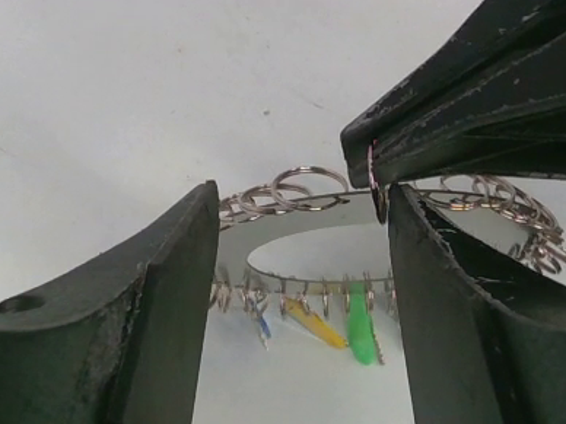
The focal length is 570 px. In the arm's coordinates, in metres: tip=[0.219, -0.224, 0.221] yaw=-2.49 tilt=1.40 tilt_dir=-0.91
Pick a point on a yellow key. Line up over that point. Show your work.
Yellow key: pixel (298, 309)
Where the gripper would land: (317, 336)
Gap right in the image ≈ -0.011 m
Gap up in the image ≈ 0.016 m
Image right, in the arm's axes = (cos(yaw), sin(yaw)) = (cos(-2.49), sin(-2.49)) = (-0.795, -0.606)
Image up, in the arm's axes = (-sin(yaw), cos(yaw)) = (0.606, -0.795)
Move = gap right × image right + gap up × image up = -0.011 × (-0.795, -0.606) + 0.016 × (0.606, -0.795) = (0.018, -0.006) m
Target = tip + move = (0.219, -0.224) + (0.018, -0.006) = (0.237, -0.230) m
Distance to move = √(0.018² + (-0.006)²) = 0.019 m
Lined up before moving (within 0.02 m)? 0.019 < 0.02, so yes
